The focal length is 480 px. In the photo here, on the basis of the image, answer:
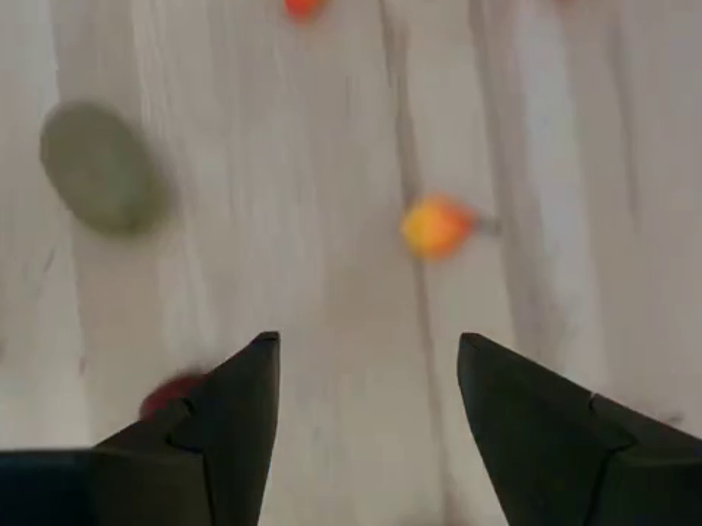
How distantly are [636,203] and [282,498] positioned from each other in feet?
0.796

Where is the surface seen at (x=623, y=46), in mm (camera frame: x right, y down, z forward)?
(145, -115, 260)

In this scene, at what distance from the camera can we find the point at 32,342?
255mm

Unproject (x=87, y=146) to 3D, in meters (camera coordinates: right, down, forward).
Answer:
(-0.126, -0.056, 0.218)

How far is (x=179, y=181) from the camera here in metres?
0.259

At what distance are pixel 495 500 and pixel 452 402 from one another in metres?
0.054

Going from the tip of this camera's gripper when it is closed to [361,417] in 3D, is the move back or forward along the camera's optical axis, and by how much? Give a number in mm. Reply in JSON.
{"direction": "forward", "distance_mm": 140}

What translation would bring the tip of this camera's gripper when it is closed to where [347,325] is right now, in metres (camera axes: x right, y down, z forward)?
(-0.006, 0.013, 0.143)

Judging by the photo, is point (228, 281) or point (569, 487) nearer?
point (569, 487)

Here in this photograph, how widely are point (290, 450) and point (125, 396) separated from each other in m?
0.096

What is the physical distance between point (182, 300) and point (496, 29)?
226 mm

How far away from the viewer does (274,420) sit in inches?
3.78

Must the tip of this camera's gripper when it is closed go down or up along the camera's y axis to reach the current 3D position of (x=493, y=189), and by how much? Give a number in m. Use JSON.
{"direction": "up", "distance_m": 0.059}

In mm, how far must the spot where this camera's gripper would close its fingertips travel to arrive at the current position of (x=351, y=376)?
147

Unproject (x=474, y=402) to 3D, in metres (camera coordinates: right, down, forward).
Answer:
(0.025, 0.028, 0.097)

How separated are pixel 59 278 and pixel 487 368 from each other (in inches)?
9.96

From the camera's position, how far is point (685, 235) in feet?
0.831

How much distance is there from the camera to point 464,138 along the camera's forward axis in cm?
25.8

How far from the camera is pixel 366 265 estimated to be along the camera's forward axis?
0.836 ft

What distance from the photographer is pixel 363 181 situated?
0.845ft

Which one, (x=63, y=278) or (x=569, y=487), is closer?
(x=569, y=487)

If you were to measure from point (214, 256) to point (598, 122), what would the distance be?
0.218m

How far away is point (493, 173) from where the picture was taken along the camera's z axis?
25.7cm

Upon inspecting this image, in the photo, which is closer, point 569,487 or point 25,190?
point 569,487

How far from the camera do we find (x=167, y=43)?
0.264 meters
